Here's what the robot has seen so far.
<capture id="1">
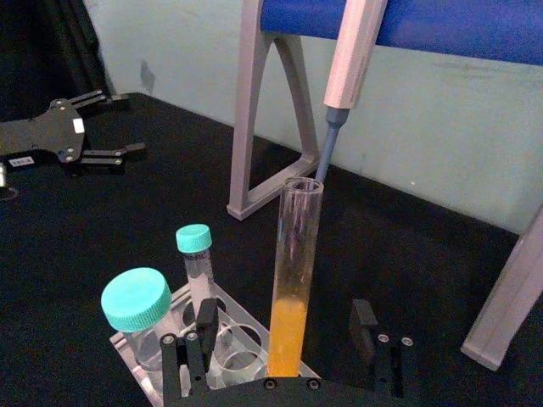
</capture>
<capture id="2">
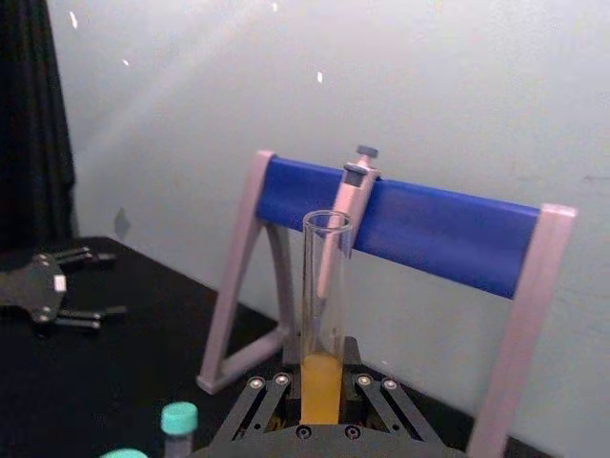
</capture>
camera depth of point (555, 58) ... 32.9 cm
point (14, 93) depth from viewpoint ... 80.8 cm
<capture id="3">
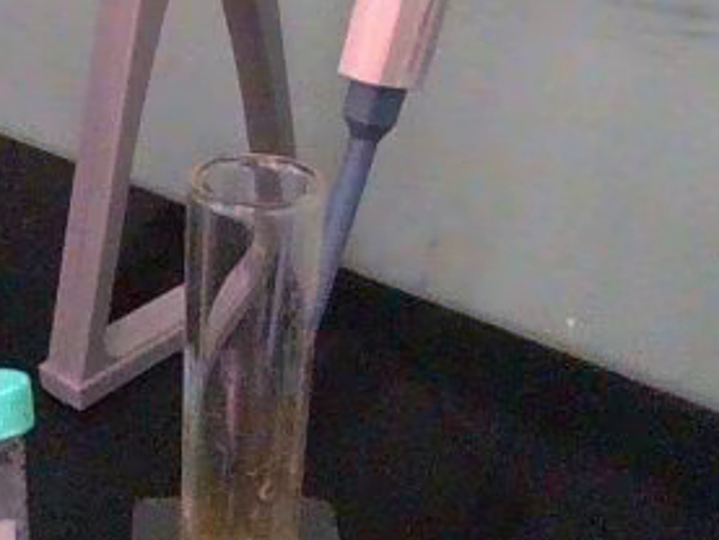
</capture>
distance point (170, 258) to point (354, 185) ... 23.5 cm
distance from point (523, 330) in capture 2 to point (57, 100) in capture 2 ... 97.5 cm
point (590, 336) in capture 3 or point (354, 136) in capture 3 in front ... point (354, 136) in capture 3
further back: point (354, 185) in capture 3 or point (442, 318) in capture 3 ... point (442, 318) in capture 3
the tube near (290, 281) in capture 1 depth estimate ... 15.9 cm
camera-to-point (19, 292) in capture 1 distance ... 33.5 cm
